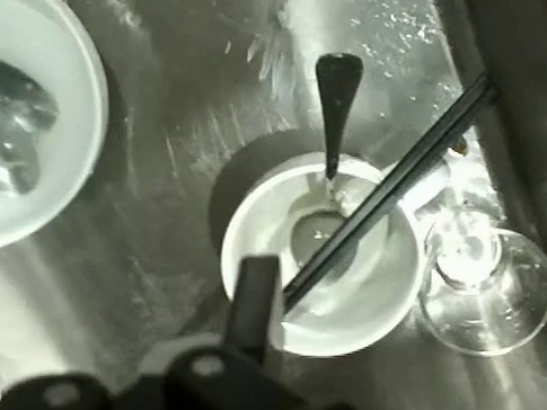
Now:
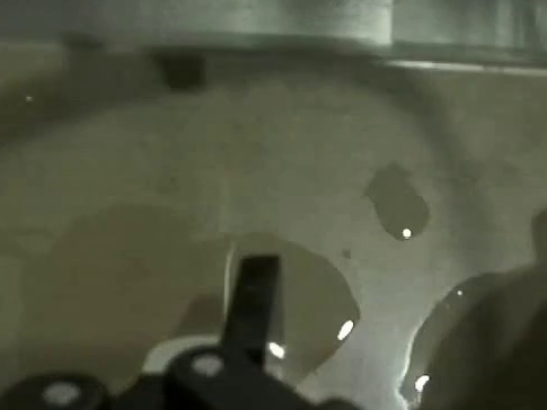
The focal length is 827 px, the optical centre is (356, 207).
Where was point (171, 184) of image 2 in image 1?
out of view
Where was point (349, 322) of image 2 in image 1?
out of view
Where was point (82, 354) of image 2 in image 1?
out of view
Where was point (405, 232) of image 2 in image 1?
out of view
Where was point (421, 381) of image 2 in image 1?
out of view
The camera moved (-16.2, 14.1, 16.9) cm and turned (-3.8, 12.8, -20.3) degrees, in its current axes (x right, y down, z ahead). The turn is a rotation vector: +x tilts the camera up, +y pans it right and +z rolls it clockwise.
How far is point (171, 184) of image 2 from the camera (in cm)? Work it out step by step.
Match in image 1: out of view, so can't triangulate
Estimated depth ≈ 20.1 cm
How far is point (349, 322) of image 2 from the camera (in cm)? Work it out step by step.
Match in image 1: out of view, so can't triangulate
Estimated depth ≈ 22.1 cm
